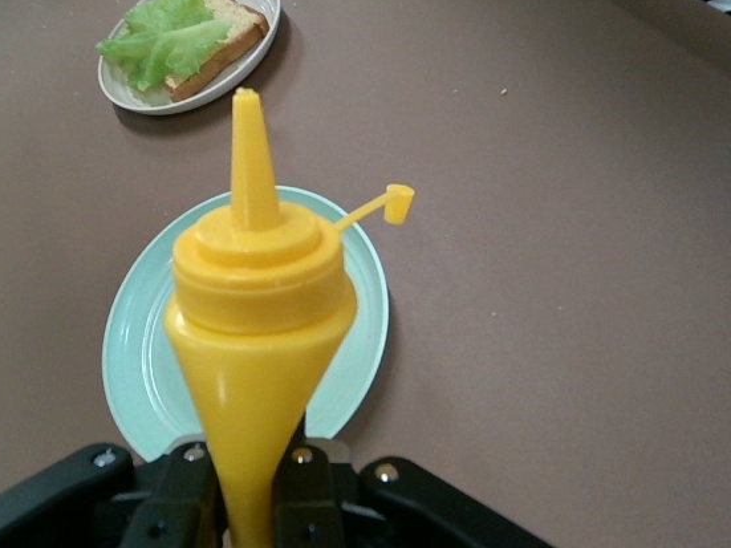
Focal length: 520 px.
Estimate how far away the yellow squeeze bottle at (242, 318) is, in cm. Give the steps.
Actual span ~ 3.3 cm
Endpoints: (176, 291), (332, 355)
Span in the image = sqrt((332 - 176)**2 + (355 - 291)**2) = 169 px
Depth = focal length * actual span / span in the image = 520 * 3.3 / 169 = 10.2 cm
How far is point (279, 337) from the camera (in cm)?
9.5
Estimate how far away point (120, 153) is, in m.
0.487
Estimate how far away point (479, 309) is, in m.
0.310
